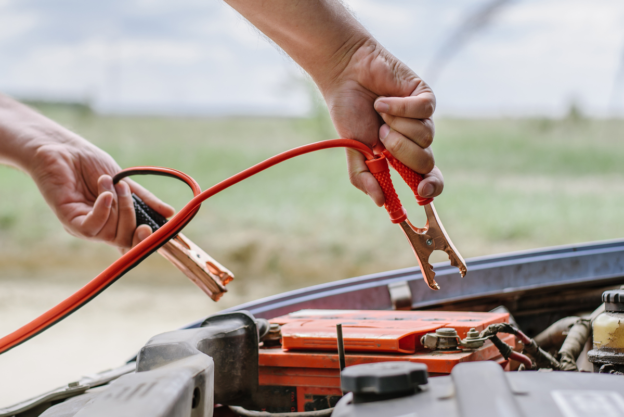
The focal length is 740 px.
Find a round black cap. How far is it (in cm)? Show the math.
Position in the image: (384, 378)
Edges: (342, 380), (427, 375)
Apparent span = sqrt((427 - 342)**2 + (380 - 375)**2) = 85 px
Physical span ~ 5.8 cm
Depth = focal length * physical span / apparent span = 740 * 5.8 / 85 = 50.5 cm
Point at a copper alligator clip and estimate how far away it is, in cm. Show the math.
Position in the image: (400, 216)
Edges: (380, 154), (462, 276)
Apparent span = sqrt((462 - 380)**2 + (276 - 154)**2) = 147 px
Physical span ~ 14.0 cm
Depth = focal length * physical span / apparent span = 740 * 14.0 / 147 = 70.5 cm
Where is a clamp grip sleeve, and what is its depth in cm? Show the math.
Position in the image: (387, 189)
Edges: (375, 159), (400, 222)
Apparent span = sqrt((400 - 375)**2 + (222 - 159)**2) = 68 px
Physical span ~ 6.5 cm
Depth = focal length * physical span / apparent span = 740 * 6.5 / 68 = 70.7 cm
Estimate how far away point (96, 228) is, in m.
0.818
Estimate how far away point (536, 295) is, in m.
0.923
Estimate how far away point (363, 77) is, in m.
0.723
